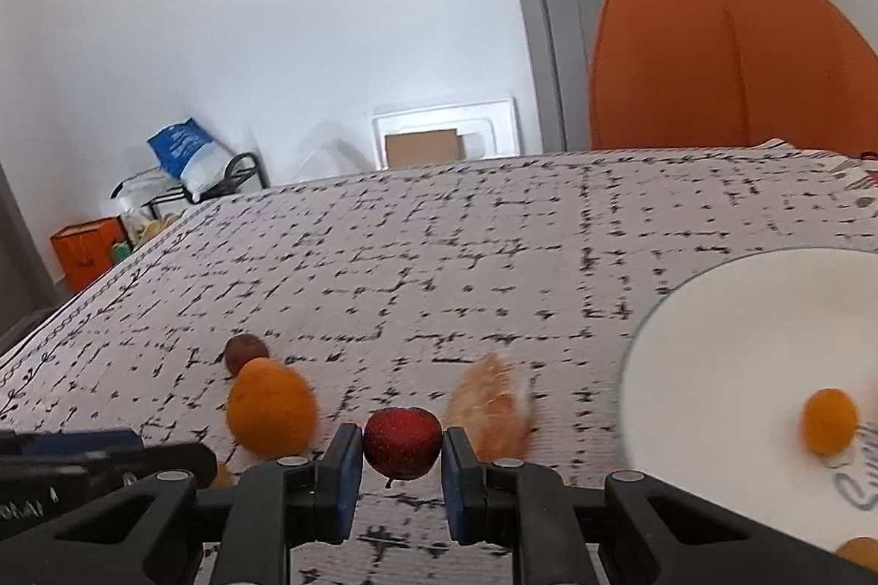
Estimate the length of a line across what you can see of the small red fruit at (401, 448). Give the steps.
Physical size ≈ 1.7 cm
Edges: (401, 480), (403, 408)
Apparent size = sqrt((403 - 401)^2 + (480 - 408)^2) = 72 px
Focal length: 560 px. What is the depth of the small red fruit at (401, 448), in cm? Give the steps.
Distance = focal length * physical size / apparent size = 560 * 1.7 / 72 = 13.2 cm
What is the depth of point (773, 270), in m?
0.210
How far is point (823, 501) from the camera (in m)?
0.143
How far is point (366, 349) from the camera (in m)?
0.290
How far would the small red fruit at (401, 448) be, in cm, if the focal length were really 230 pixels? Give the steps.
Distance = focal length * physical size / apparent size = 230 * 1.7 / 72 = 5.4 cm
